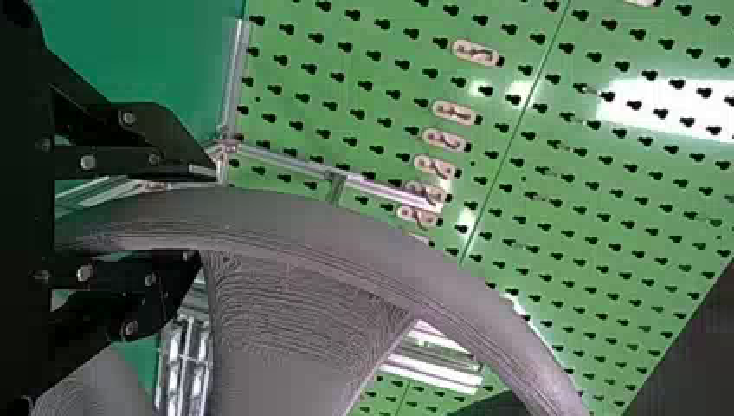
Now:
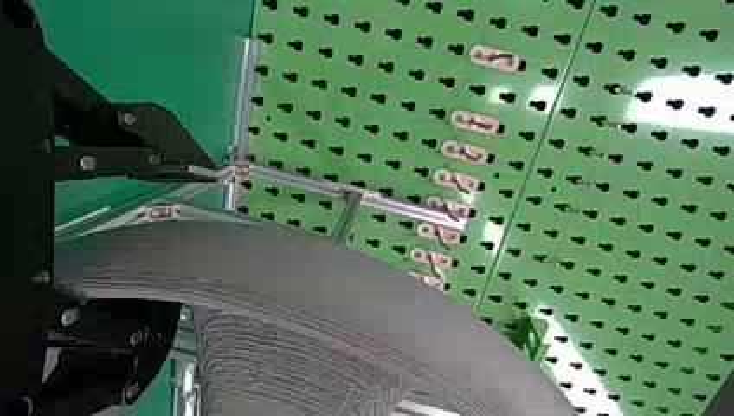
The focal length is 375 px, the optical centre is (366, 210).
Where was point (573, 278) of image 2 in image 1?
[538, 261]
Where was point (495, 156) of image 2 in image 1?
[472, 145]
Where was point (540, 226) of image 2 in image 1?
[510, 212]
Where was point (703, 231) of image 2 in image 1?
[652, 221]
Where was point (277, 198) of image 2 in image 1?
[264, 177]
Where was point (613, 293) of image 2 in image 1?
[573, 276]
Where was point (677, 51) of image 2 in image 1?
[638, 56]
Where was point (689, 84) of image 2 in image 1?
[647, 87]
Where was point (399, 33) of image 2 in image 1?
[387, 24]
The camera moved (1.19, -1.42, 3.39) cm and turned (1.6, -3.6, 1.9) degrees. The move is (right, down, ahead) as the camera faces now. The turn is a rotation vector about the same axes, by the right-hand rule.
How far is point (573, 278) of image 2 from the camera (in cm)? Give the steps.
Same point in image 1: (538, 261)
Lens distortion: small
Corrected for the turn = (538, 261) rotated by (-1.6, 3.6, -1.9) degrees = (570, 267)
Shift in y = 267 − 278 = -11 px
Pixels from centre = 267 − 210 = 57 px
Depth = (focal length × move down − pixels from centre × move ahead) / shift = (375 × (-1.42) − 57 × 3.39) / (-11) = (-532.5 − 193.23) / (-11) = -725.73 / (-11) = 66.0 cm
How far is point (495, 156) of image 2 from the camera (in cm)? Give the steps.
Same point in image 1: (472, 145)
Lens distortion: small
Corrected for the turn = (472, 145) rotated by (-1.6, 3.6, -1.9) degrees = (495, 151)
Shift in y = 151 − 156 = -5 px, too small to triangulate
Estimated depth ≈ 62.0 cm
